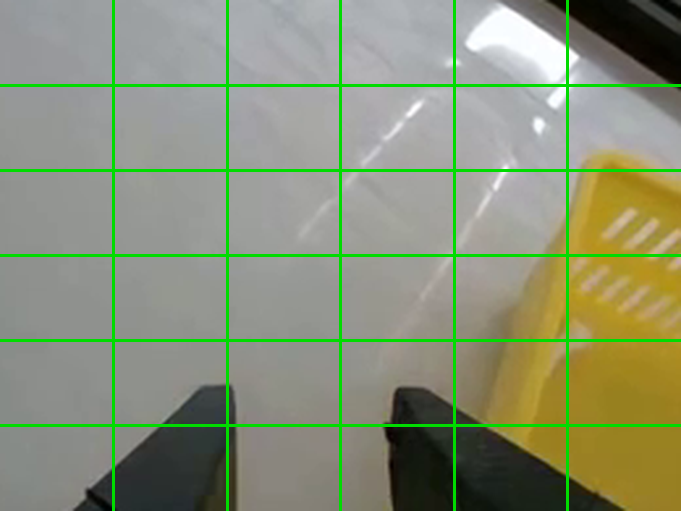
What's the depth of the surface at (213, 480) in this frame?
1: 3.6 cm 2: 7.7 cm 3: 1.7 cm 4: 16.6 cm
2
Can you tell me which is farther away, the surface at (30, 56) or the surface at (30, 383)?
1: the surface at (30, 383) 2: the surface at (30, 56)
2
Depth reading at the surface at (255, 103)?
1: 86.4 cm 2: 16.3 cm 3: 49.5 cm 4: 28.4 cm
4
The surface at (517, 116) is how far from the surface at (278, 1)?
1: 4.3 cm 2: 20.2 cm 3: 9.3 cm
3
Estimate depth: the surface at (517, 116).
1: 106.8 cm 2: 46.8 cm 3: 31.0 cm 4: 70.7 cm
3
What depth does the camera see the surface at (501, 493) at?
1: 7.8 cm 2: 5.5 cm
1
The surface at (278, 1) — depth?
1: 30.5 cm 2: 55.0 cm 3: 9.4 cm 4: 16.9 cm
1
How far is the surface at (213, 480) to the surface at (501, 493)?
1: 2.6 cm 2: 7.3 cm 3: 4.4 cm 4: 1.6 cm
1
